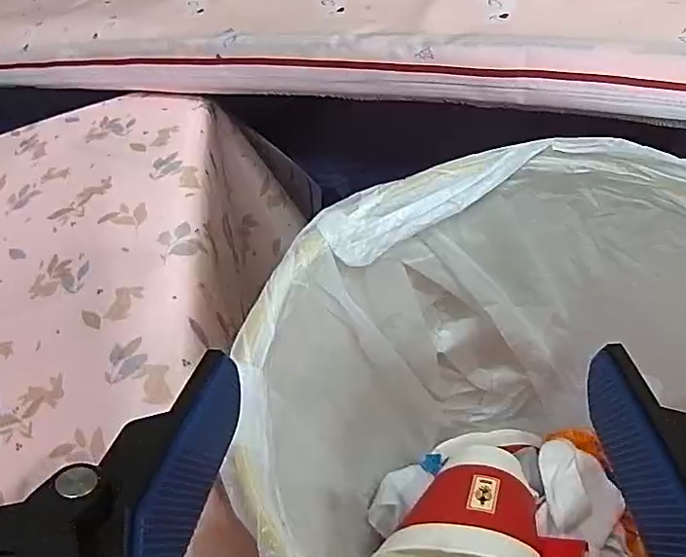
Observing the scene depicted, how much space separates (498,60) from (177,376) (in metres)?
0.250

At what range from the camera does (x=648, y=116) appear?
304 mm

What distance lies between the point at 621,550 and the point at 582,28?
0.329 metres

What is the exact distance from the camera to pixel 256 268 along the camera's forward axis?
0.472m

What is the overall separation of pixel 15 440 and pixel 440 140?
1.547ft

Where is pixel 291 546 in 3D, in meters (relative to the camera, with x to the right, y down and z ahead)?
(-0.020, 0.094, 0.197)

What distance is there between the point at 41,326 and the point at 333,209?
179mm

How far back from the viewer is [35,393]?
283mm

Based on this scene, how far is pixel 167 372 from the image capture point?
0.914 feet

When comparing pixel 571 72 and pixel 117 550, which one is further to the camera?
pixel 571 72

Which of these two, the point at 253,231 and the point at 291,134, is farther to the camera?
the point at 291,134

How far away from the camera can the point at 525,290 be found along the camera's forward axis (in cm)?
35.3

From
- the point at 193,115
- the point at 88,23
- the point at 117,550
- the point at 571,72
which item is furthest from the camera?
the point at 88,23

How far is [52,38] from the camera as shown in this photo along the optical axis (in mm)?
478

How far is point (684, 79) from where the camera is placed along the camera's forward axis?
29.0 cm

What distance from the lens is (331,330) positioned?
304 mm

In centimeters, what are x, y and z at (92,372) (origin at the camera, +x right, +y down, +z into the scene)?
(-12.6, 4.9, 28.3)

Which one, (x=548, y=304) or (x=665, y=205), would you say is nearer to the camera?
(x=665, y=205)

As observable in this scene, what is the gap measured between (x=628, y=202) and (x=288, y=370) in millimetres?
187

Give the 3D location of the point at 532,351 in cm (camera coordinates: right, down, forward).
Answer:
(12.5, 5.0, 38.7)

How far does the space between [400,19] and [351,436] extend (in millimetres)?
268

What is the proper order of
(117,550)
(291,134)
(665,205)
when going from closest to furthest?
(117,550)
(665,205)
(291,134)

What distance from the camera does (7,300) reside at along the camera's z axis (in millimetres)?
333
